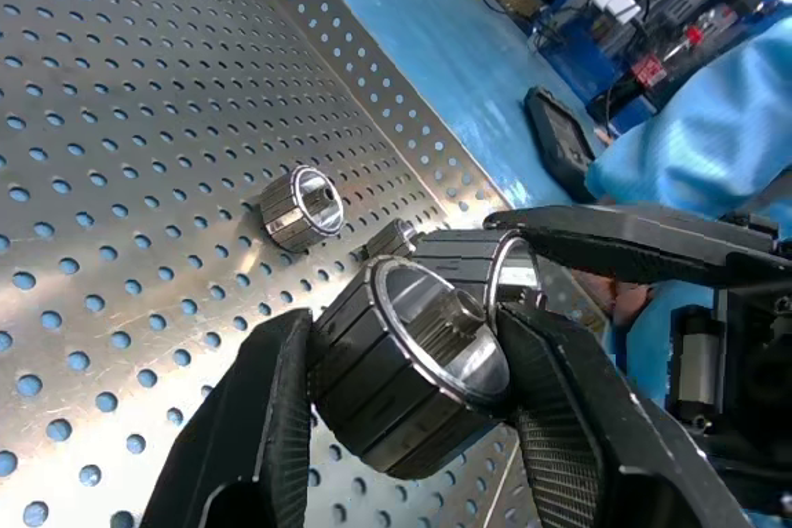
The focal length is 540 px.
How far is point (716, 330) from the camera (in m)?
0.14
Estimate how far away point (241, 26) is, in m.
0.35
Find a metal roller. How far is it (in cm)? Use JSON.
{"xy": [408, 371], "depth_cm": 7.9}
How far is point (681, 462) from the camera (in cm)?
5.8
